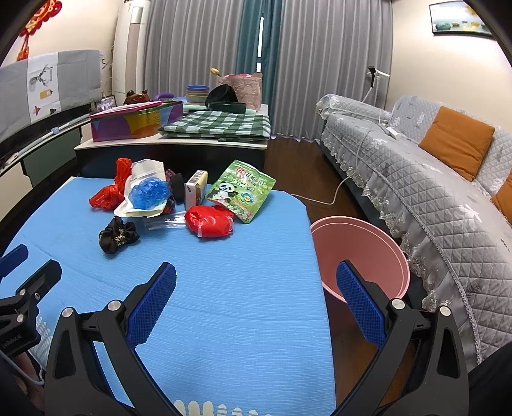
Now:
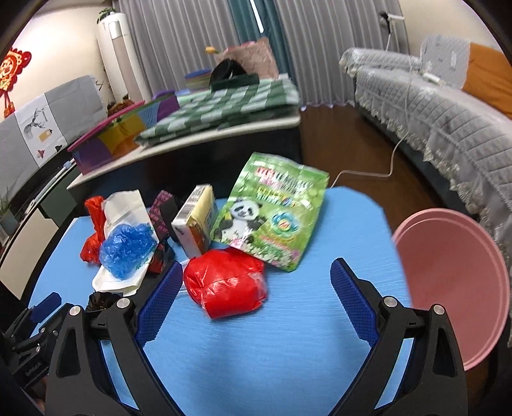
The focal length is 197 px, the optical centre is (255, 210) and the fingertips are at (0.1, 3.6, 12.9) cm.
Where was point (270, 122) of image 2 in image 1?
[249, 144]
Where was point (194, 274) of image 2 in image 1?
[196, 211]
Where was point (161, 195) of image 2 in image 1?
[168, 171]
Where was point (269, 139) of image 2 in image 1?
[245, 153]
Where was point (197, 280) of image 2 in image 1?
[197, 214]
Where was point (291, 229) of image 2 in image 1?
[250, 201]
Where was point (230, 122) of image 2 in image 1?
[227, 138]
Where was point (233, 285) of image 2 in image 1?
[217, 219]
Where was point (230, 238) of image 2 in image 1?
[217, 198]
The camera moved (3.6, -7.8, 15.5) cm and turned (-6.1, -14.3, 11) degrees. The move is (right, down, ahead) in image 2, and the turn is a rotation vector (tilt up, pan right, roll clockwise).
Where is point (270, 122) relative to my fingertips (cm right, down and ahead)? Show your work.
Same point in image 1: (249, 144)
Lens distortion: too large to triangulate
Estimated depth ≈ 21.9 cm
Right of the camera ≈ 1.8 cm
Down from the camera ≈ -10.6 cm
From the fingertips = (right, down, depth) - fingertips = (1.8, -10.6, 21.9) - (0.1, 3.6, 12.9) = (1.7, -14.2, 9.0) cm
Between the fingers? no
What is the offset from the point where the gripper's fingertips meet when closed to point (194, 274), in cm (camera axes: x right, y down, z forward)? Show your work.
Same point in image 1: (196, 211)
Lens distortion: small
Without the rotation = (196, 211) rotated by (6.1, 14.3, -11) degrees = (246, 197)
Shift in y = 197 - 274 = -77 px
Pixels from centre = 197 - 210 = -13 px
Depth = (focal length · move down - pixels from centre · move ahead) / shift = (197 · (-7.8) - (-13) · 15.5) / (-77) = (-1536.6 - (-201.5)) / (-77) = -1335.1 / (-77) = 17.3 cm
Right of the camera ≈ -5.8 cm
Down from the camera ≈ 6.1 cm
From the fingertips = (right, down, depth) - fingertips = (-5.8, 6.1, 17.3) - (0.1, 3.6, 12.9) = (-5.9, 2.5, 4.4) cm
Between the fingers? no
